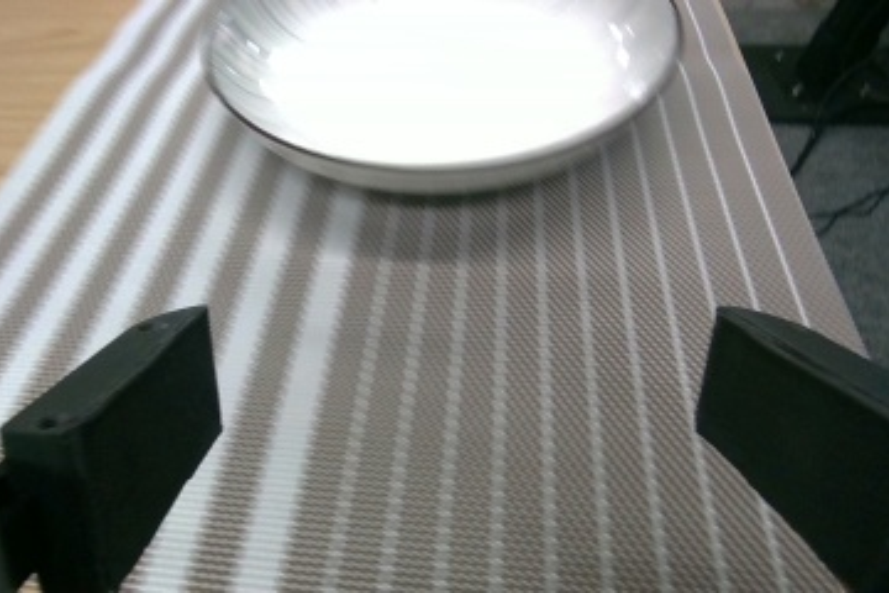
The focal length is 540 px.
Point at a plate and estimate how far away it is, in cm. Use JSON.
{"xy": [413, 95], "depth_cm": 22.8}
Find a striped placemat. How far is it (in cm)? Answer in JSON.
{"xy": [463, 337], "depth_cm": 16.3}
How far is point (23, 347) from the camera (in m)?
0.170
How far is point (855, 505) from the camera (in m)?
0.065
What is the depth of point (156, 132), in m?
0.230
